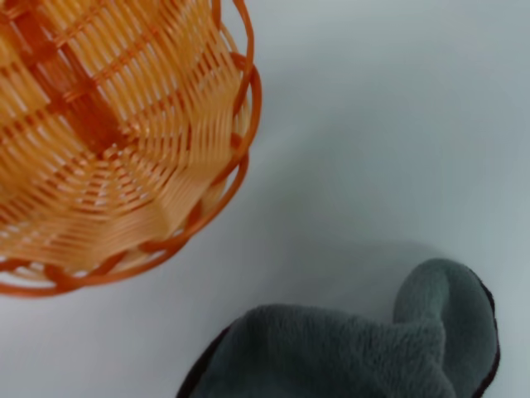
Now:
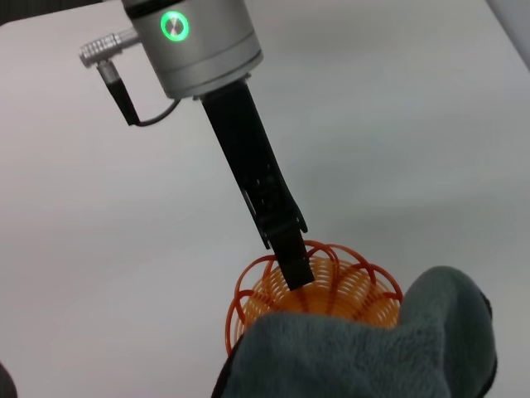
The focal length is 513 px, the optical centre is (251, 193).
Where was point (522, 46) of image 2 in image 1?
out of view
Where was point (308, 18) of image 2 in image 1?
out of view
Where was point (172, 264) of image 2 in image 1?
out of view
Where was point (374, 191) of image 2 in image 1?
out of view
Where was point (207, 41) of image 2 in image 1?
out of view
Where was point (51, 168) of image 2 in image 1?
out of view
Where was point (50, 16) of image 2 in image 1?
out of view
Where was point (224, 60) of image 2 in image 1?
out of view
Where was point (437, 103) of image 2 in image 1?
out of view
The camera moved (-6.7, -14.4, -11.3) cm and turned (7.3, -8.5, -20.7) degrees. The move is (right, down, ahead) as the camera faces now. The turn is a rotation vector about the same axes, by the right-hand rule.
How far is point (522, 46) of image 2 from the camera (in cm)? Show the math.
Match in image 1: out of view, so can't triangulate
Depth by eye ≈ 48.7 cm
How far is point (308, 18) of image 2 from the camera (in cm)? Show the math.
Match in image 1: out of view, so can't triangulate
Depth by eye ≈ 49.3 cm
